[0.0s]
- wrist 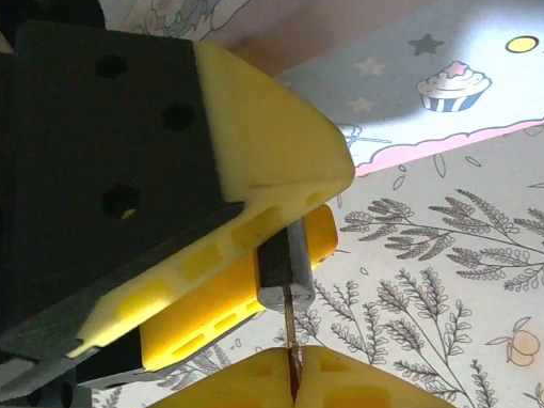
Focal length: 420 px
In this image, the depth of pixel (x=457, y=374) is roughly 16.5 cm.
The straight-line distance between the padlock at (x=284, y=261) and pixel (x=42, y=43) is 6.2 cm.
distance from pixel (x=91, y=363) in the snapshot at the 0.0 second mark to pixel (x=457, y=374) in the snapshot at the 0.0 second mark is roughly 13.8 cm
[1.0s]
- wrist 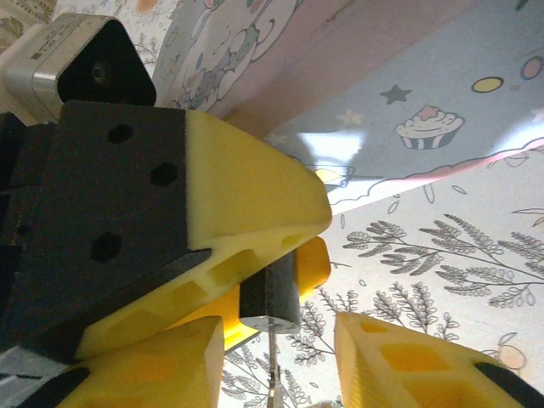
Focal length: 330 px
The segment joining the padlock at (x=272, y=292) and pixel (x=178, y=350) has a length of 2.5 cm.
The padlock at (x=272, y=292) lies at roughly 8.3 cm from the camera.
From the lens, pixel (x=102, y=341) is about 6.4 cm away.
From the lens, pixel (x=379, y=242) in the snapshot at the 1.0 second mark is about 17.7 cm away.
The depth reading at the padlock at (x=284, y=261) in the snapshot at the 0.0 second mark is 9.1 cm.
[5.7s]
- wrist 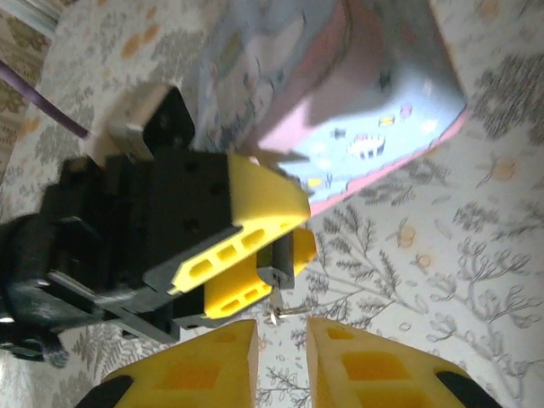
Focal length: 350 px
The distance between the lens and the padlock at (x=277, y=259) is 15.0 cm.
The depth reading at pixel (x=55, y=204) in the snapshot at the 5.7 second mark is 12.8 cm.
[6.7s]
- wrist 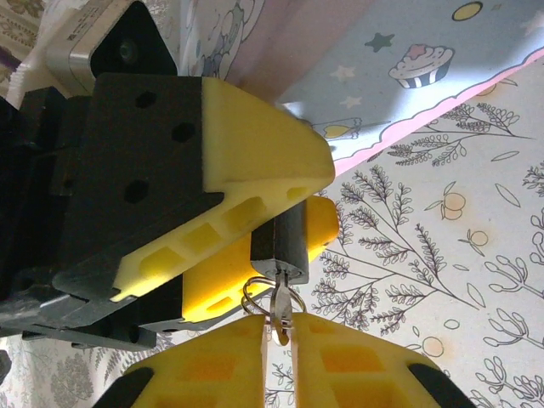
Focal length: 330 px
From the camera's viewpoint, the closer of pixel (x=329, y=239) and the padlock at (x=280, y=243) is the padlock at (x=280, y=243).
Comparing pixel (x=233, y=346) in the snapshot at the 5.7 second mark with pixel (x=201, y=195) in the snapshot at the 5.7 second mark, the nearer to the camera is pixel (x=233, y=346) in the snapshot at the 5.7 second mark.
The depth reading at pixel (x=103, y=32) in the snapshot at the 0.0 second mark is 7.7 cm.
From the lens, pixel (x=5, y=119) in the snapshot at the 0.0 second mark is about 7.3 cm away.
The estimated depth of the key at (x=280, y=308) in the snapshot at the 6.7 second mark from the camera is 9.3 cm.
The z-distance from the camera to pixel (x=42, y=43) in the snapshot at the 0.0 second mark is 7.5 cm.
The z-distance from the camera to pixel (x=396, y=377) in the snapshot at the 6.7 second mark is 6.0 cm.
